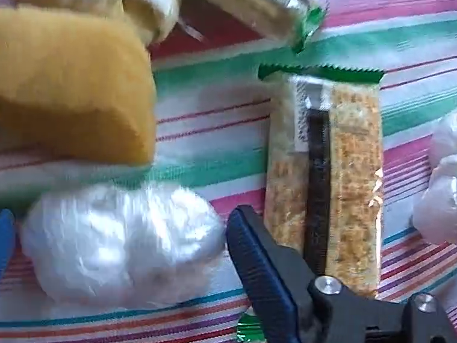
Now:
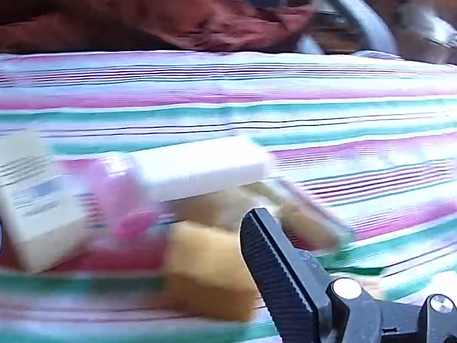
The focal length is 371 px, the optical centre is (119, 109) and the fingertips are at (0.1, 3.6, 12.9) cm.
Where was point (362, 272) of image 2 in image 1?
[345, 76]
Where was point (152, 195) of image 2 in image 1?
out of view
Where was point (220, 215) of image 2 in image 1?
out of view
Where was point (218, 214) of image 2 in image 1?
out of view
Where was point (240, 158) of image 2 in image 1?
out of view
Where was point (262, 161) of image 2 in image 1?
out of view
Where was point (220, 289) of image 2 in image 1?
[46, 108]
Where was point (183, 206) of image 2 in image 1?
out of view
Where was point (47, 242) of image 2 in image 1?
out of view
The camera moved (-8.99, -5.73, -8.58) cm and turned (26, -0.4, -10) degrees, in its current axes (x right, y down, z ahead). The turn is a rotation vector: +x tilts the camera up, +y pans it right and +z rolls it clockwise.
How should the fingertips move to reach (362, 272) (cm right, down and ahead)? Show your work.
In image 1: (345, 76)
Lens distortion: too large to triangulate
Depth by eye ≈ 21.7 cm
Right of the camera ≈ 18.5 cm
Down from the camera ≈ 12.4 cm
Offset = (right, down, depth) − fingertips = (18.5, 12.4, 21.7) − (0.1, 3.6, 12.9) = (18.4, 8.8, 8.8) cm
Between the fingers? no
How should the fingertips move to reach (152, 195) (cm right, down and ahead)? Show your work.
In image 1: out of view, so can't triangulate
Depth by eye ≈ 24.0 cm
Right of the camera ≈ 2.2 cm
Down from the camera ≈ 5.7 cm
Offset = (right, down, depth) − fingertips = (2.2, 5.7, 24.0) − (0.1, 3.6, 12.9) = (2.1, 2.1, 11.1) cm
Between the fingers? no
